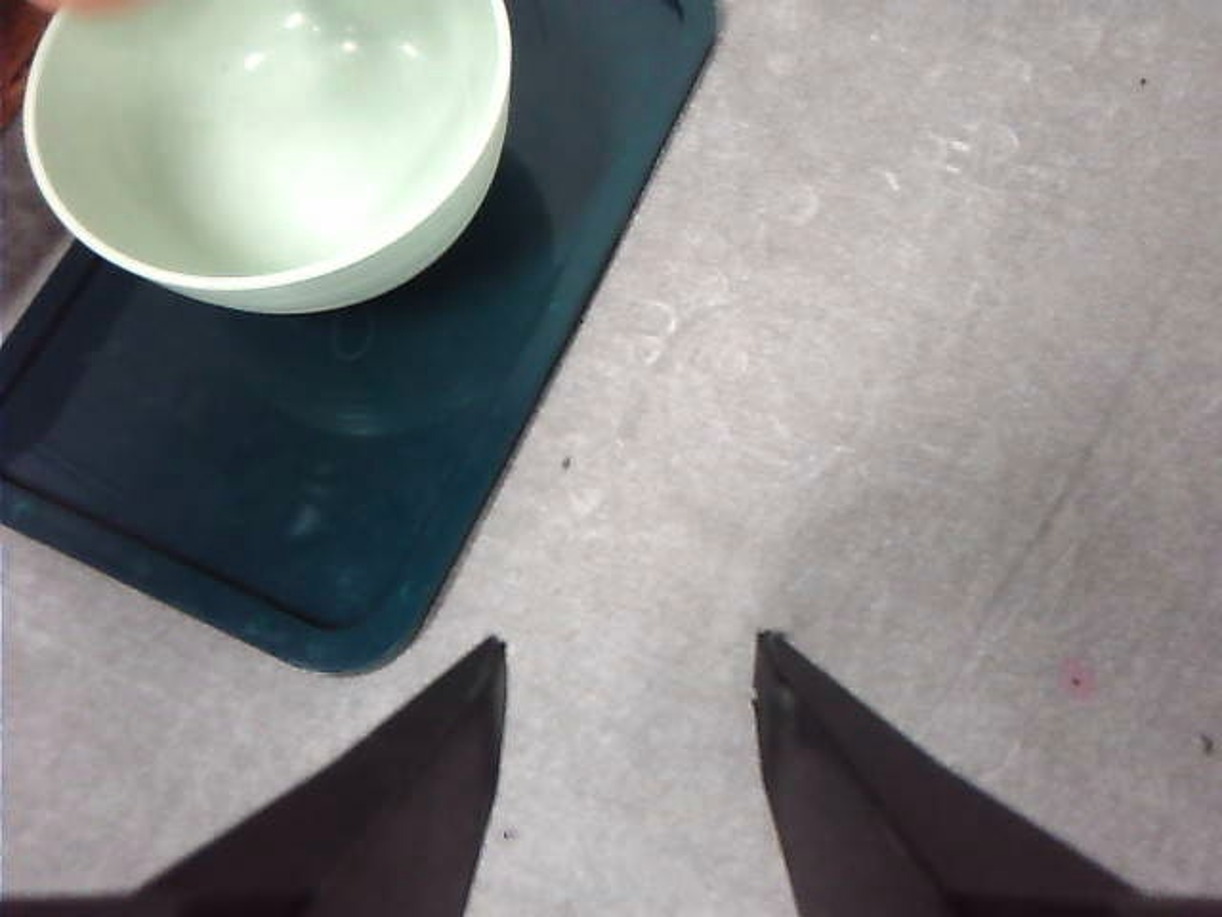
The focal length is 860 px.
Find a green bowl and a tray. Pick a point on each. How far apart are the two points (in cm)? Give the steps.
Green bowl: pixel (260, 153), depth ~ 28.7 cm
Tray: pixel (287, 476), depth ~ 26.4 cm
Offset in the image plane ~ 10.8 cm
Depth offset = 28.7 - 26.4 = 2.3 cm
Straight-line distance = sqrt(offset in the image plane**2 + depth offset**2) = sqrt(10.8**2 + 2.3**2) = 11.0 cm
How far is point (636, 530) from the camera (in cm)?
26.0
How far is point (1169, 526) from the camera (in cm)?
25.6
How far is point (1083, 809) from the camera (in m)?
0.235
